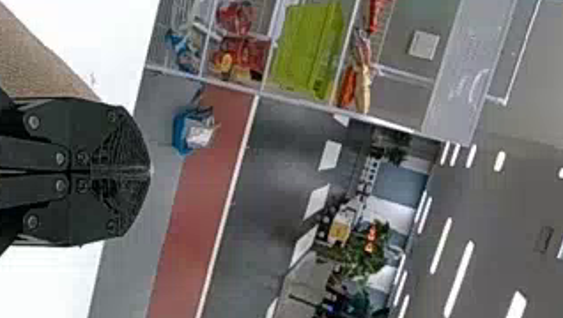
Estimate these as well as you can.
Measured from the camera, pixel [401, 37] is 79.2 inches away.
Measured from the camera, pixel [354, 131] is 383.0 inches away.
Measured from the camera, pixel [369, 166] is 534.6 inches away.
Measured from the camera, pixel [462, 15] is 58.9 inches away.
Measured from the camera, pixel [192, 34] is 69.5 inches away.
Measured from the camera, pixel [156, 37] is 66.8 inches away.
